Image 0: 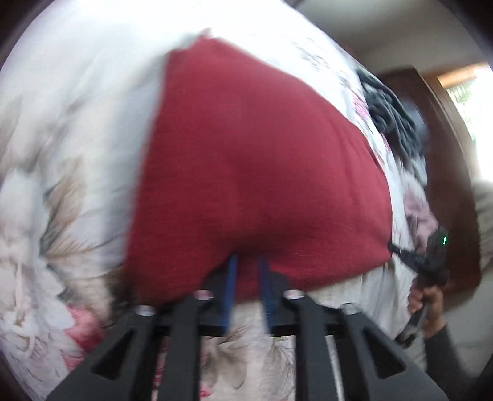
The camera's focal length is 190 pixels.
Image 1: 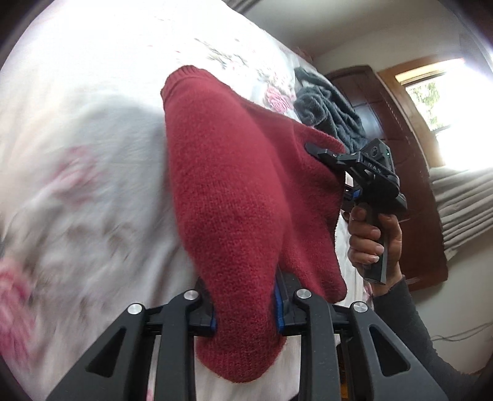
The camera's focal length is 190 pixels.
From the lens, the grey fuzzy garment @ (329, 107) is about 68.8 cm away.
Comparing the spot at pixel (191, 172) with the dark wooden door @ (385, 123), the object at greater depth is the dark wooden door @ (385, 123).
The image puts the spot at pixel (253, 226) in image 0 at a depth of 12.1 cm.
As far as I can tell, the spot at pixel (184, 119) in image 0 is 11.0 cm from the camera.
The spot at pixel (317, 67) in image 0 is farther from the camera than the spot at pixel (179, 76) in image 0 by 25.8 cm.
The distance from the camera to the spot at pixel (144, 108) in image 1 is 22.7 cm.
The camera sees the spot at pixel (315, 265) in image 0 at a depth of 16.0 cm.
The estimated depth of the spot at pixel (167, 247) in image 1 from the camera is 19.1 cm.
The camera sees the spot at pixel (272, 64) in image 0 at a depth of 23.8 cm.
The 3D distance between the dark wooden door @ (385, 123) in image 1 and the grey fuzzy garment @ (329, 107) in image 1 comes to 70.5 cm.
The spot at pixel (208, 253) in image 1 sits 9.3 cm from the camera.
